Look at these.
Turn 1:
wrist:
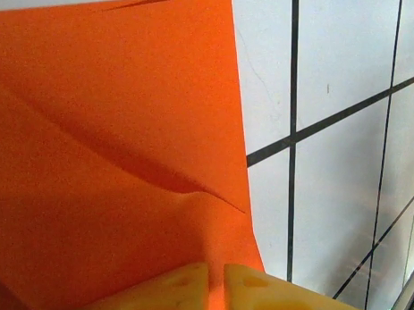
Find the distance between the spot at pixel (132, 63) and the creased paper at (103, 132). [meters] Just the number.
0.014
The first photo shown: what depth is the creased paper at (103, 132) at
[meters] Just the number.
0.066
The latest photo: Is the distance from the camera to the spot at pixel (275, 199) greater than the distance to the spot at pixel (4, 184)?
yep
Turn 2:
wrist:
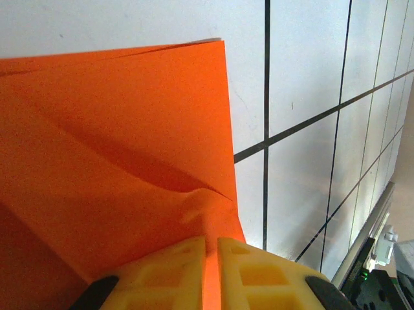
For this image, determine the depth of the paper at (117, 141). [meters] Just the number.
0.064
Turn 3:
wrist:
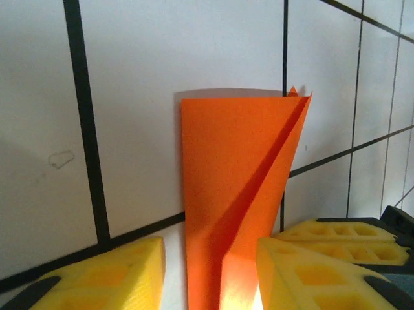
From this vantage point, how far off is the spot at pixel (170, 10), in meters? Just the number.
0.085
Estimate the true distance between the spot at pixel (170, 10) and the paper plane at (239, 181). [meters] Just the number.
0.072
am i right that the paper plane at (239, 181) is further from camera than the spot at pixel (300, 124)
nope
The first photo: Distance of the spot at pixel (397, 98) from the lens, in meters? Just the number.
0.199
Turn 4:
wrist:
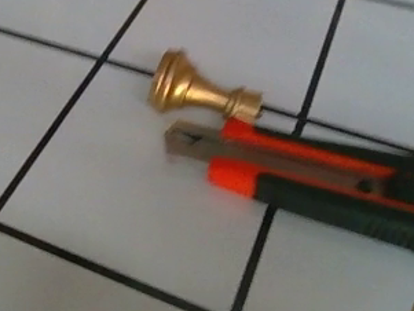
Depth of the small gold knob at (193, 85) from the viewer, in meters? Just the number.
0.235
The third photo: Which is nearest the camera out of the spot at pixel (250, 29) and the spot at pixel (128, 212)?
spot at pixel (128, 212)
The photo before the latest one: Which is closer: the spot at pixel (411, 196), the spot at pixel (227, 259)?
spot at pixel (227, 259)
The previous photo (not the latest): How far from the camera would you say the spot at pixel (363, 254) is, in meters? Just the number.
0.123
